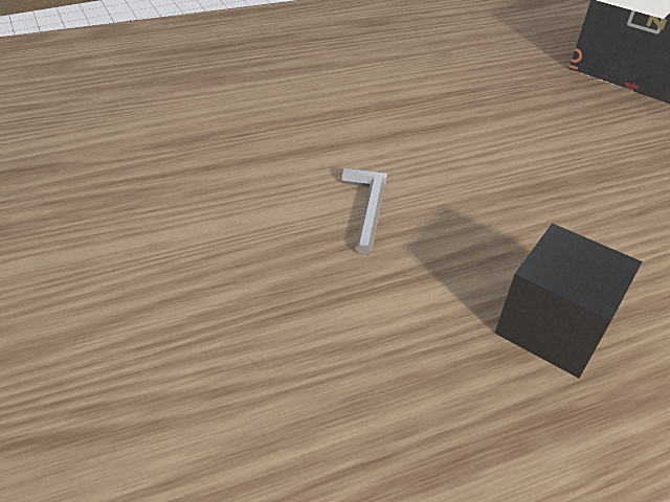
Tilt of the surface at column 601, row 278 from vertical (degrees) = 90 deg
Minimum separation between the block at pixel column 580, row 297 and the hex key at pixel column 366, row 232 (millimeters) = 61 mm
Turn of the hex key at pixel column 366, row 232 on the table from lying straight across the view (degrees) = 79 deg
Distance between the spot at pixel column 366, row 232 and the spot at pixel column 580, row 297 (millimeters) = 94 mm
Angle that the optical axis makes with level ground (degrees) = 44 deg
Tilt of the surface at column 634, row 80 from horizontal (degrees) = 90 deg
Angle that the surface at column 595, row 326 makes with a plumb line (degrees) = 0 deg
